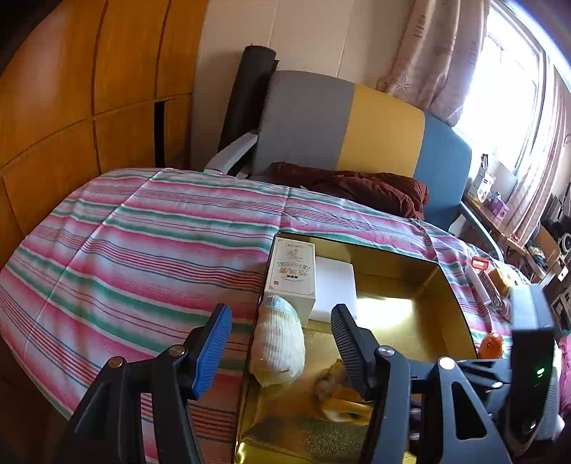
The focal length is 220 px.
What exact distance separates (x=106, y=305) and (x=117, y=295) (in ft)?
0.070

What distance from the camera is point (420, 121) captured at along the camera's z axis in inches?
29.44

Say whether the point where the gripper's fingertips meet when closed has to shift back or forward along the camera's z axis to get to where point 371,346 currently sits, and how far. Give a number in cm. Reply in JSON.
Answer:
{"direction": "back", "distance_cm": 5.1}

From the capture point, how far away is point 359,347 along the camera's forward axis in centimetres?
7.9

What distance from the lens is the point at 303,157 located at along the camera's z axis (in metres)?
0.902

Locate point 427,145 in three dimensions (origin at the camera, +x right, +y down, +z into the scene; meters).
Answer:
(0.696, -0.495, 0.784)

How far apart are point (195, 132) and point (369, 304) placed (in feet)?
4.354

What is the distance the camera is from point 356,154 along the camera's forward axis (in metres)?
0.856

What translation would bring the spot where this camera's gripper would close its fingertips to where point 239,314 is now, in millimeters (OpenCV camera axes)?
(-46, 38, 106)

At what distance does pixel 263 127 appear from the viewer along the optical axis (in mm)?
861

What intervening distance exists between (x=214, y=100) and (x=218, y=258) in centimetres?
115.6

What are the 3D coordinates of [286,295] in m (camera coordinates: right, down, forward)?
(0.005, 0.043, 0.201)

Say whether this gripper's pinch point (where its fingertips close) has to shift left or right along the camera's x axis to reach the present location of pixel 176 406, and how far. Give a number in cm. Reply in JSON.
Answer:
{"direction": "left", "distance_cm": 3.1}

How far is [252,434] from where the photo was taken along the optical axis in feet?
0.463

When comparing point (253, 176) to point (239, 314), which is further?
point (253, 176)

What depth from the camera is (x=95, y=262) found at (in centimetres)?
23.7

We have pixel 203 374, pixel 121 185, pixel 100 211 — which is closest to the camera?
pixel 203 374

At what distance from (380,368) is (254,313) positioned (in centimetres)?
18.7

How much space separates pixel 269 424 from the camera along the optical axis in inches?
5.95

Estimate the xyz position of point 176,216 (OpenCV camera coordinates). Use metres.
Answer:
(-0.181, -0.057, 0.348)

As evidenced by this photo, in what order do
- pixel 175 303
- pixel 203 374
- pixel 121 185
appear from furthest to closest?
pixel 121 185
pixel 175 303
pixel 203 374

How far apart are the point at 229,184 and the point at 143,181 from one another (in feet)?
0.695

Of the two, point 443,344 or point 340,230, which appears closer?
point 443,344

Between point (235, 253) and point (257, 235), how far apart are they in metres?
0.055

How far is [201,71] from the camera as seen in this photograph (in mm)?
888

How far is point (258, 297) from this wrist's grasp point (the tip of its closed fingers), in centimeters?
13.3

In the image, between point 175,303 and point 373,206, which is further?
point 373,206
